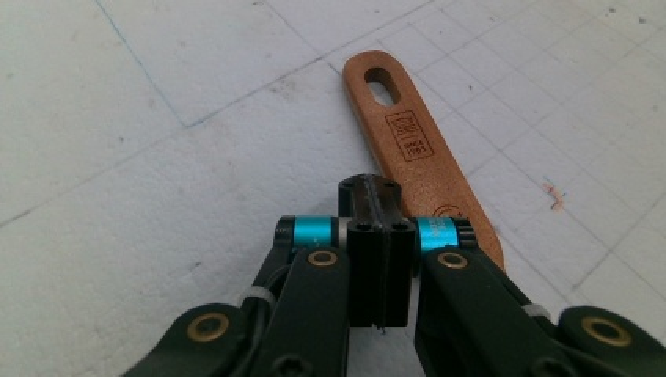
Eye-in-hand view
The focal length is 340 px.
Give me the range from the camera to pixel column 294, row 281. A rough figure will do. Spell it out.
five centimetres

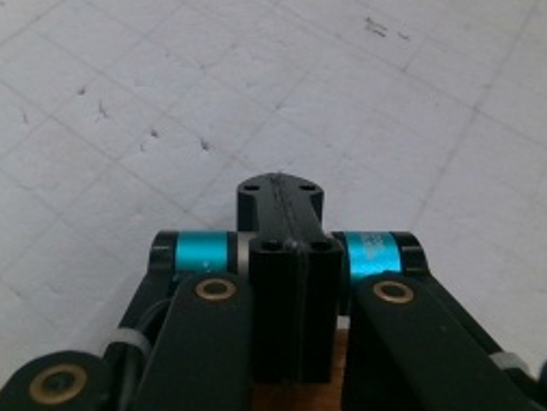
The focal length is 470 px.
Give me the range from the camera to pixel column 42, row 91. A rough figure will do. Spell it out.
twelve centimetres

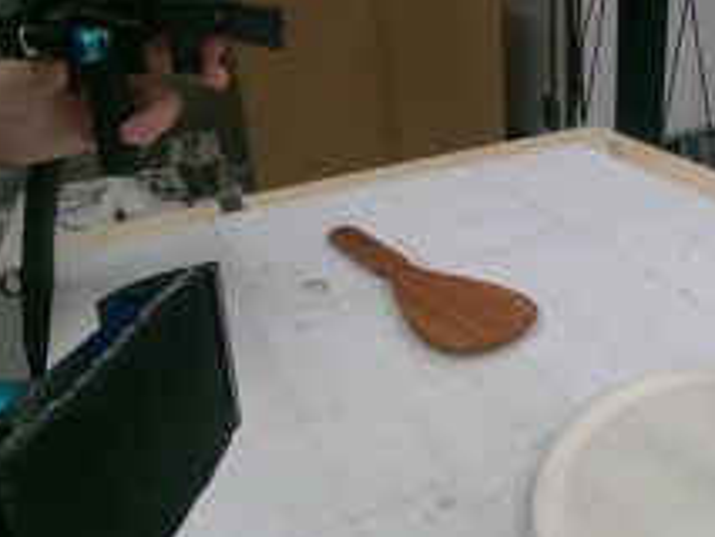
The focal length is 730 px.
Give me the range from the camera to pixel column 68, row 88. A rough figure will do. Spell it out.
forty-six centimetres

